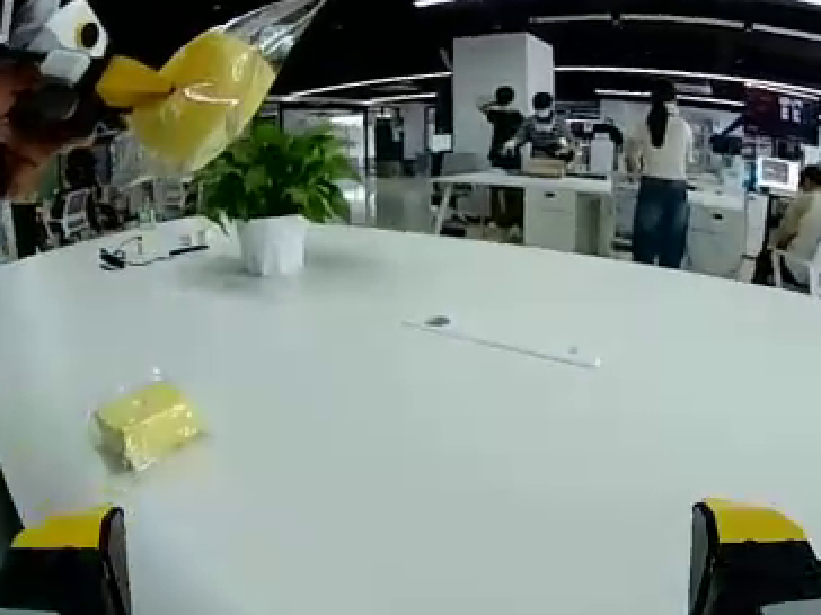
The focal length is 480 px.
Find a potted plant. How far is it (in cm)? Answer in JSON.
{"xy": [274, 183], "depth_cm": 89.8}
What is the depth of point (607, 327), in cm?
71.7
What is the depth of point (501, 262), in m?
1.136
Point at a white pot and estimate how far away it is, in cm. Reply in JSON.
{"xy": [274, 244], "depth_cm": 95.4}
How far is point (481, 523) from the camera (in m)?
0.326
